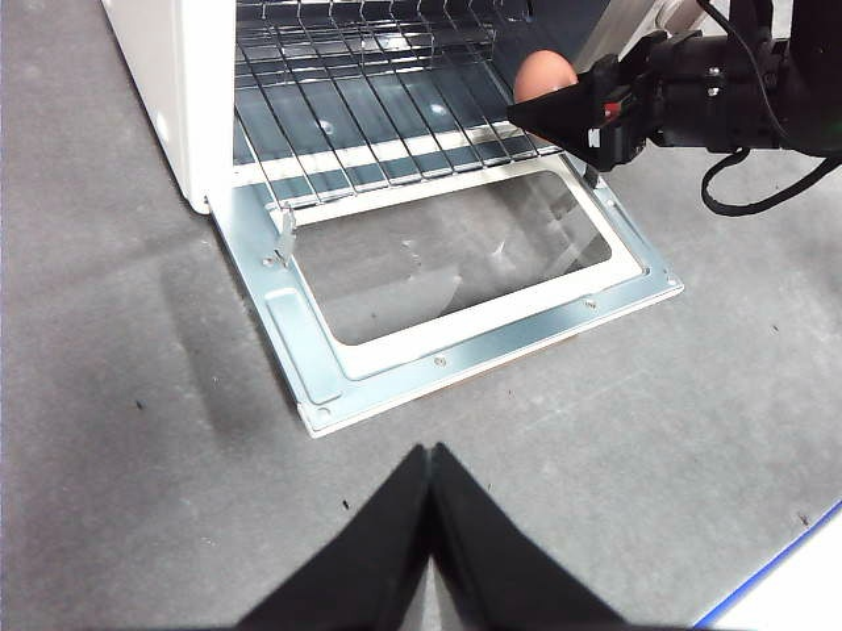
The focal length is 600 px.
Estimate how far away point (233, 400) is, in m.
0.342
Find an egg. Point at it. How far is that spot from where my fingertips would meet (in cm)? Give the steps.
Where the fingertips would meet: pixel (435, 459), depth ≈ 12.3 cm
Egg: pixel (545, 72), depth ≈ 40.9 cm
Forward = object depth − fingertip depth = 40.9 − 12.3 = 28.6 cm
Right of the fingertips ≈ 7.7 cm
Down from the fingertips ≈ -19.6 cm
Distance = √(forward² + right² + down²) = √(28.6² + 7.7² + (-19.6)²) = 35.5 cm
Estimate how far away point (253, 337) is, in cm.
36.4
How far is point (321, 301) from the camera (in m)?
0.391
